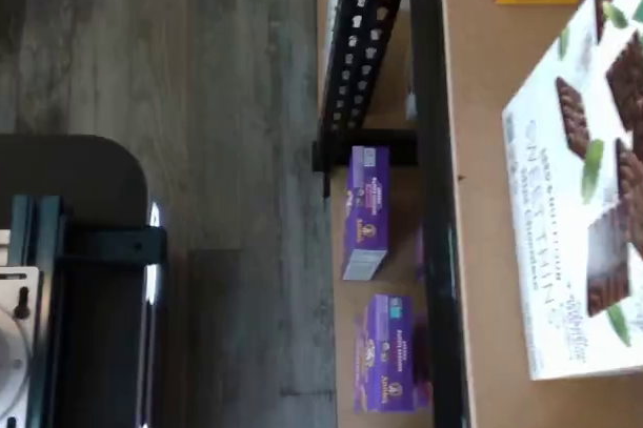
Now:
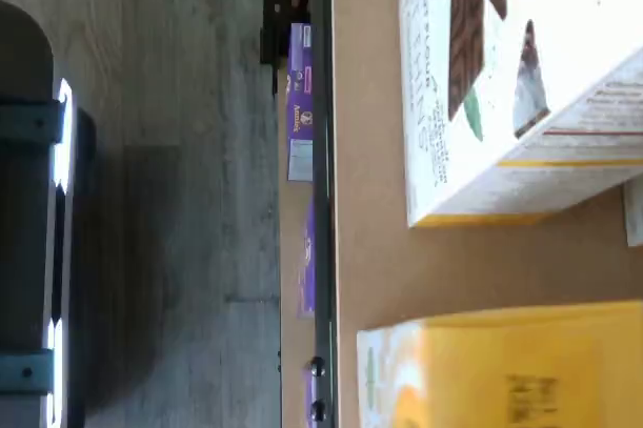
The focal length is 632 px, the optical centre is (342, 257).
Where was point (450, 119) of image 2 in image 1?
[590, 316]
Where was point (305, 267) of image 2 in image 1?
[367, 367]
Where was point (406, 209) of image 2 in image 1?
[529, 365]
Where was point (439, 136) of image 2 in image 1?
[575, 323]
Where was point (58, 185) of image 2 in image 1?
[148, 299]
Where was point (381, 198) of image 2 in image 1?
[507, 356]
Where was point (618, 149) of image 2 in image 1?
out of view
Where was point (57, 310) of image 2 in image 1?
[144, 417]
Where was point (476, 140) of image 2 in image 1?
[622, 344]
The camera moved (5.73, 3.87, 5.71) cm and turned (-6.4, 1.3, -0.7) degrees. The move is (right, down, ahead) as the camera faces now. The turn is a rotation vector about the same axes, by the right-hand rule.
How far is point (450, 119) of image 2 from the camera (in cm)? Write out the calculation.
Match in image 1: (590, 316)
Lens distortion: small
Corrected for the turn = (590, 316) rotated by (6.4, -1.3, 0.7) degrees = (572, 248)
Parallax in y = 248 - 119 = 129 px
Pixels from centre = 248 - 257 = -9 px
Depth = (focal length · move down - pixels from centre · move ahead) / parallax = (632 · 3.87 - (-9) · 5.71) / 129 = (2445.84 - (-51.39)) / 129 = 2497.23 / 129 = 19.4 cm
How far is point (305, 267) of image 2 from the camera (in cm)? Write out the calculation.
Match in image 1: (367, 367)
Lens distortion: small
Corrected for the turn = (367, 367) rotated by (6.4, -1.3, 0.7) degrees = (352, 296)
Parallax in x = 352 - 305 = 47 px
Pixels from centre = 352 - 342 = 10 px
Depth = (focal length · move right - pixels from centre · move ahead) / parallax = (632 · 5.73 - 10 · 5.71) / 47 = (3621.36 - 57.1) / 47 = 3564.26 / 47 = 75.8 cm
